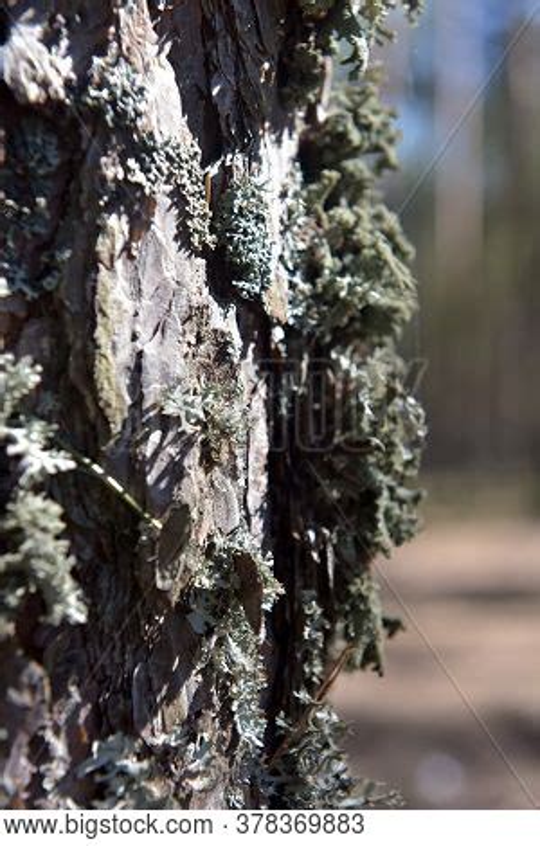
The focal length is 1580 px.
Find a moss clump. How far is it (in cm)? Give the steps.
Pixel: (245, 236)
Opposite edges: (242, 177), (252, 299)
Size in pixels = √((252 - 242)² + (299 - 177)²) = 122 px
Real size ≈ 4.3 cm
Depth = focal length × real size / size in pixels = 1580 × 4.3 / 122 = 55.7 cm
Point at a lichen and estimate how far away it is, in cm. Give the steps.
Pixel: (234, 638)
Opposite edges: (231, 537), (238, 800)
Size in pixels = √((238 - 231)² + (800 - 537)²) = 263 px
Real size ≈ 9.0 cm
Depth = focal length × real size / size in pixels = 1580 × 9.0 / 263 = 54.1 cm
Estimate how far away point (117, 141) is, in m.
0.513
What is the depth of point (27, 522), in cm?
48.9
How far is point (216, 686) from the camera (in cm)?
53.9
